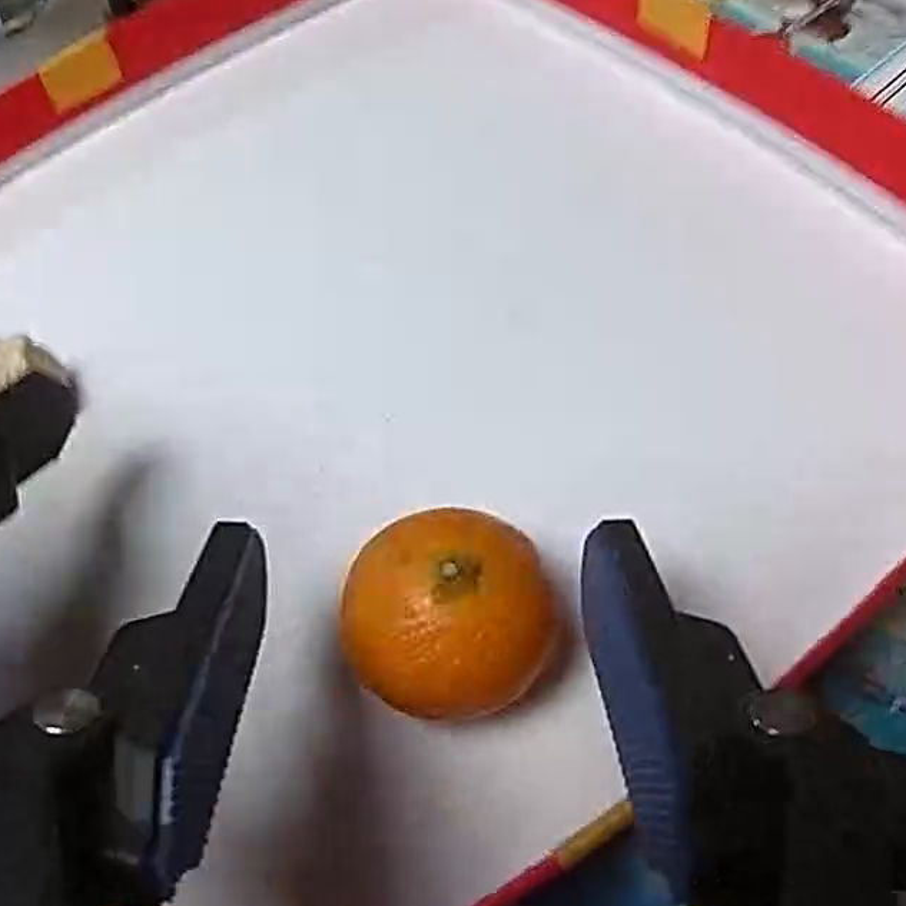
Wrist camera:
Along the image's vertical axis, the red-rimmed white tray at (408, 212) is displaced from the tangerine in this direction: up.
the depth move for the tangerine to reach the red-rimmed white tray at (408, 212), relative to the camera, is farther
